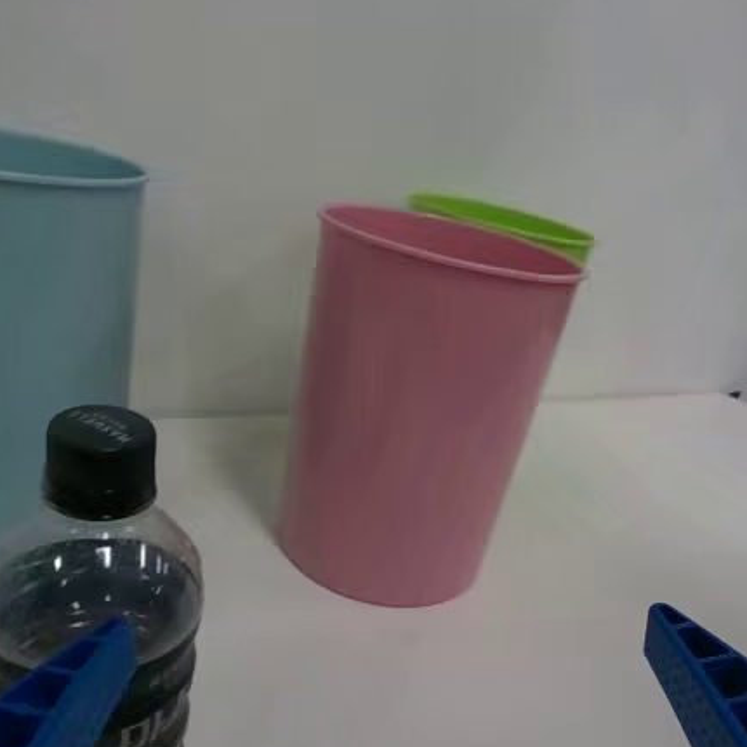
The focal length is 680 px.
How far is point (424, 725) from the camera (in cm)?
34.6
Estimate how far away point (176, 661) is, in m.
0.221
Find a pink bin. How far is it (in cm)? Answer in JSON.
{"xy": [416, 410], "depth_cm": 37.5}
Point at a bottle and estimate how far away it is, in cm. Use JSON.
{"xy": [153, 692], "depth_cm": 21.4}
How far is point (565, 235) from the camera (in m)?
0.616
